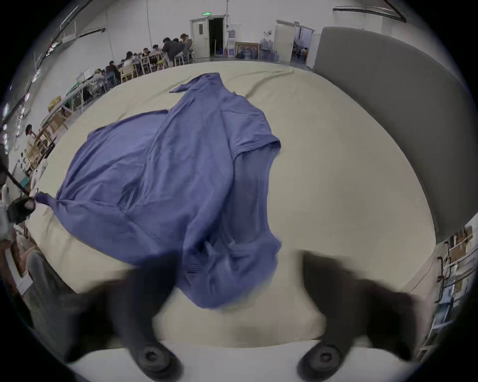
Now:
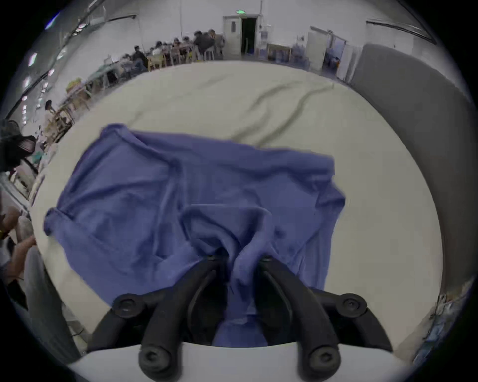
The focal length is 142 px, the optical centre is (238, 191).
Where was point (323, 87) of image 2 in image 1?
[283, 72]
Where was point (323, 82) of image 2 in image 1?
[286, 69]
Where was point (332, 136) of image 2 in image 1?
[280, 105]
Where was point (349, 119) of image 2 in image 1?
[303, 93]
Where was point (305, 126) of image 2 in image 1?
[255, 101]
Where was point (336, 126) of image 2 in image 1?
[287, 98]
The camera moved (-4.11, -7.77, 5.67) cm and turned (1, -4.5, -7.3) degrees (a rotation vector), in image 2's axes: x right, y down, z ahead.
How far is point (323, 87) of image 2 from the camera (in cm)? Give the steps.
In image 1: (283, 72)
Lens distortion: too large to triangulate
Estimated depth: about 43.8 cm
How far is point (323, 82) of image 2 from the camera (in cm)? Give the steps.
In image 1: (286, 69)
Lens distortion: too large to triangulate
Estimated depth: about 49.5 cm
